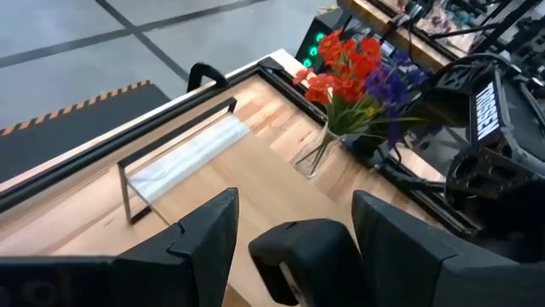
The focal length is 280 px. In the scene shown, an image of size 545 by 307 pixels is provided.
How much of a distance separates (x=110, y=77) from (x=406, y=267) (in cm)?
194.8

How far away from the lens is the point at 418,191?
2.373 ft

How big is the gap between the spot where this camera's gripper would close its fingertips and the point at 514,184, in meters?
0.133

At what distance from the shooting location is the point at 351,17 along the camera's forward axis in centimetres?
157.2

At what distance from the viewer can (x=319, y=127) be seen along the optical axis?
0.750m

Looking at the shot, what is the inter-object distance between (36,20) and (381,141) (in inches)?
84.91

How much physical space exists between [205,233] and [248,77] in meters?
0.723

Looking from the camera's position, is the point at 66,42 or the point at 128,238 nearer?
the point at 128,238

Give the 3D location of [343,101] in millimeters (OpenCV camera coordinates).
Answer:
(116, -90, 461)

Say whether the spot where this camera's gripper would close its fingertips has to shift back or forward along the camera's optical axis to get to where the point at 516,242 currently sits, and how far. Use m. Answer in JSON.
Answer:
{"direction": "forward", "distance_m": 0.041}

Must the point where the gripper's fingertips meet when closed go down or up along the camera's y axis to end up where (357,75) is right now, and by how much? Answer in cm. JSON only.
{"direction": "up", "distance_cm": 14.6}

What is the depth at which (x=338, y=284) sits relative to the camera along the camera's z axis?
9.0 centimetres

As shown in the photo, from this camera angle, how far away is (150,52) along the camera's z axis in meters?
1.889

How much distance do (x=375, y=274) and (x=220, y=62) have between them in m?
2.186

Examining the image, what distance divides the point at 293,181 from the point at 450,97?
241 millimetres

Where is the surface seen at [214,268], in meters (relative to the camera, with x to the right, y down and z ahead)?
(-0.017, 0.031, 0.077)

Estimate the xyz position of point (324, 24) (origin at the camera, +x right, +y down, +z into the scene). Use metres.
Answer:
(0.364, -0.959, 2.009)

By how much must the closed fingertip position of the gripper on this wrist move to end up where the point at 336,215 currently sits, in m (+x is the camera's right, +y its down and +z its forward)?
(0.085, 0.071, 0.309)

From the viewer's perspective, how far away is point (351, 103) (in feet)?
1.498

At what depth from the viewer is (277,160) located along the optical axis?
438 millimetres

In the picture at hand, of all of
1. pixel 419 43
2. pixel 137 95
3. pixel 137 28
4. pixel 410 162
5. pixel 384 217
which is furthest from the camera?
pixel 137 28

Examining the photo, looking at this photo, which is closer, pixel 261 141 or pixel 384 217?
pixel 384 217

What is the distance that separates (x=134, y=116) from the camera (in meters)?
1.538

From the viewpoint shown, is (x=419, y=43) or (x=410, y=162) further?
(x=419, y=43)

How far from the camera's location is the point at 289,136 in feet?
2.259

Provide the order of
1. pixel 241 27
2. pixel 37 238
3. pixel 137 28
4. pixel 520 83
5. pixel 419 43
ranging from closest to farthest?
pixel 520 83
pixel 37 238
pixel 419 43
pixel 137 28
pixel 241 27

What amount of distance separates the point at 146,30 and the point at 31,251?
6.630 feet
